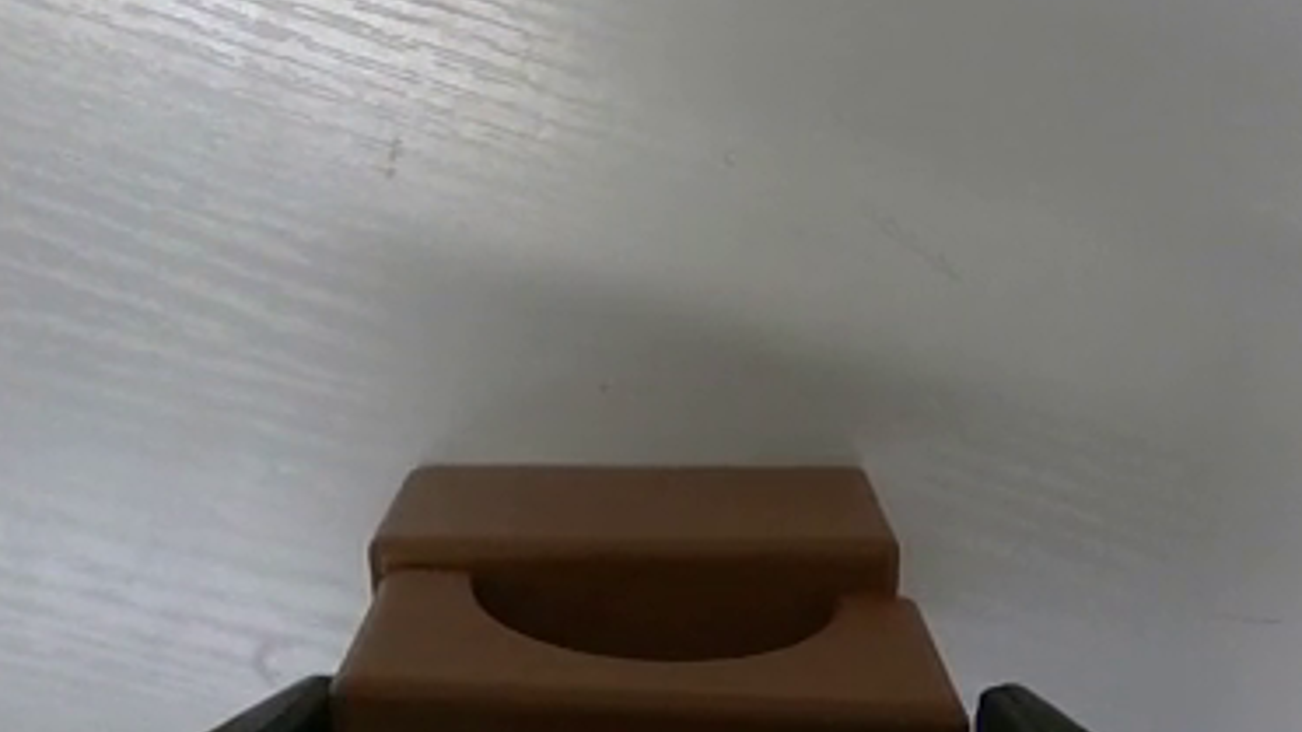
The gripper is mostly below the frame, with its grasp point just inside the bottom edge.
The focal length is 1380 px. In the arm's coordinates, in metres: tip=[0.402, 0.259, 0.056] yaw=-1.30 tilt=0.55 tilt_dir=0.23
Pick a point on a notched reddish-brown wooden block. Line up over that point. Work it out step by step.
Notched reddish-brown wooden block: at (649, 712)
Spot straight below the gripper: (659, 712)
Gap right in the picture ≈ 0.000 m
Gap up in the picture ≈ 0.009 m
Picture right, in the arm's axes = (cos(yaw), sin(yaw)) = (cos(-1.30), sin(-1.30)) = (0.267, -0.964)
Picture up, in the arm's axes = (-sin(yaw), cos(yaw)) = (0.964, 0.267)
Move = gap right × picture right + gap up × picture up = 0.000 × (0.267, -0.964) + 0.009 × (0.964, 0.267) = (0.009, 0.002) m
New position = tip + move = (0.402, 0.259) + (0.009, 0.002) = (0.411, 0.261) m
Length of the move = √(0.009² + 0.002²) = 0.009 m
Lined up already (within 0.02 m)? 0.009 < 0.02, so yes
